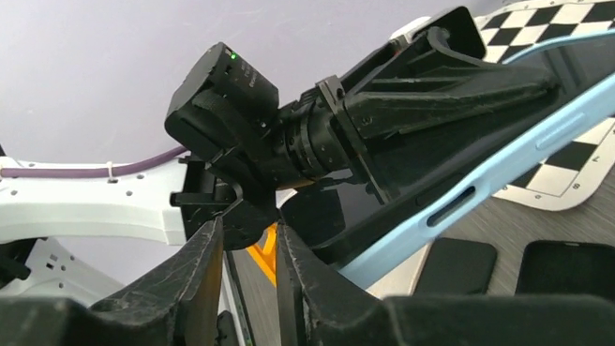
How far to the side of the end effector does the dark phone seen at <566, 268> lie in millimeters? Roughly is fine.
299 millimeters right
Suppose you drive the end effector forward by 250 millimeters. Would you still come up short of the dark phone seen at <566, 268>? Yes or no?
no
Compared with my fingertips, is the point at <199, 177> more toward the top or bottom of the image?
top
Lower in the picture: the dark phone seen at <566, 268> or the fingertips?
the dark phone seen at <566, 268>
